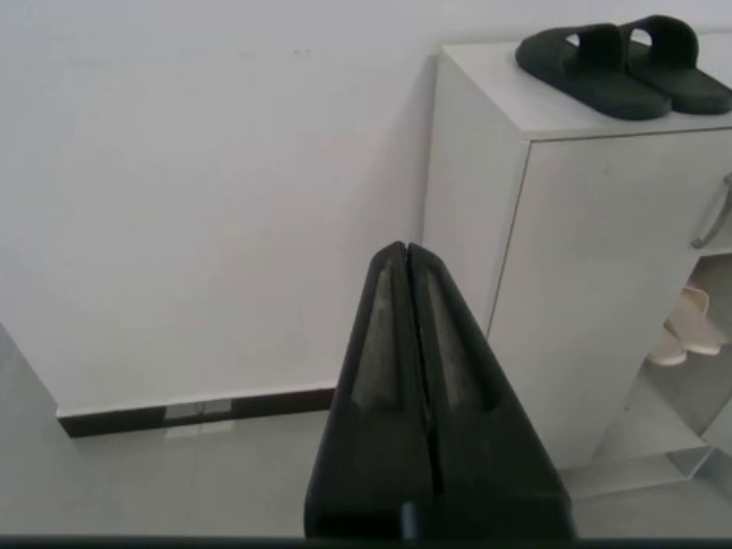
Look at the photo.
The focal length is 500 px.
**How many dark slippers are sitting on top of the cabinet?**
Two slippers.

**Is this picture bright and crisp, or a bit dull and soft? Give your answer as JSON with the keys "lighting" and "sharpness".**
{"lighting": "fairly dim and muted", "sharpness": "slightly soft"}

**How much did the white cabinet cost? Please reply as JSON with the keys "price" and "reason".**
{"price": null, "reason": "The photo can't show what the cabinet cost."}

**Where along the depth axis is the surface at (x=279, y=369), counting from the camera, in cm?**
Approx. 97.3cm

